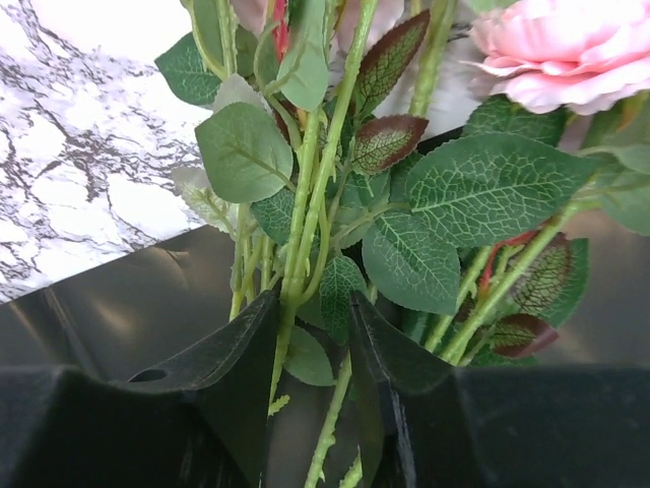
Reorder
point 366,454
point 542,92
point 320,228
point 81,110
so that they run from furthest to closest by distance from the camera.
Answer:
1. point 81,110
2. point 320,228
3. point 542,92
4. point 366,454

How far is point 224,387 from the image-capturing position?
2.99 inches

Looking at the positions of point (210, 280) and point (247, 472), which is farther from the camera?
point (210, 280)

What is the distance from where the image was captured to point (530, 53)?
112 mm

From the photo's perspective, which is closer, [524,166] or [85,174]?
[524,166]

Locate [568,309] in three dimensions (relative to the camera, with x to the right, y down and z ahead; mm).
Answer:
(91, 24, 150)

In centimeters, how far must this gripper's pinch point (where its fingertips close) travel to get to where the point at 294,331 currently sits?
1.6

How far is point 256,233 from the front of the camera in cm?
14.7

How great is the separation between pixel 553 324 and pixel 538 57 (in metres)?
0.10

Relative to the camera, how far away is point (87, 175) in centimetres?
17.9

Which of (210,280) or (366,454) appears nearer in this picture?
(366,454)

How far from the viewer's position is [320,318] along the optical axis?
15.4cm

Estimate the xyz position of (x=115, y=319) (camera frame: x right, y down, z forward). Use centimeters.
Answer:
(-10.2, 3.5, 19.0)

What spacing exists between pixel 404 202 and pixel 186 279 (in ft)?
0.35

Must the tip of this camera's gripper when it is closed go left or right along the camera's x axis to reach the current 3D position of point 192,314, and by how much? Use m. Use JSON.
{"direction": "left", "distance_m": 0.057}

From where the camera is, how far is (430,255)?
137 mm

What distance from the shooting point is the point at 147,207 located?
0.589 ft

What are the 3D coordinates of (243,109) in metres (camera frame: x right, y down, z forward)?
(-0.025, -0.040, 0.118)

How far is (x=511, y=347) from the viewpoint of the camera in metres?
0.15

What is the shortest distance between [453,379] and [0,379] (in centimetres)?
4.0

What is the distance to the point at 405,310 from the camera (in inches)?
6.56

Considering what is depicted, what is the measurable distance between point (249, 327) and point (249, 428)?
0.97 inches

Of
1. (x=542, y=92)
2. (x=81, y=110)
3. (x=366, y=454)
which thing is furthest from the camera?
(x=81, y=110)

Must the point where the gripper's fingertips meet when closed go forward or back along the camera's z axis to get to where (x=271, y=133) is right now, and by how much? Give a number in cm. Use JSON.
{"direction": "back", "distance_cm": 2.5}

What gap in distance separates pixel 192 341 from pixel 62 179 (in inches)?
3.75

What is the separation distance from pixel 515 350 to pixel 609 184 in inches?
2.68

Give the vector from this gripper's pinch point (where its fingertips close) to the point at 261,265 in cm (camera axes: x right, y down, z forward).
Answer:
(-1.9, -1.2, 0.5)
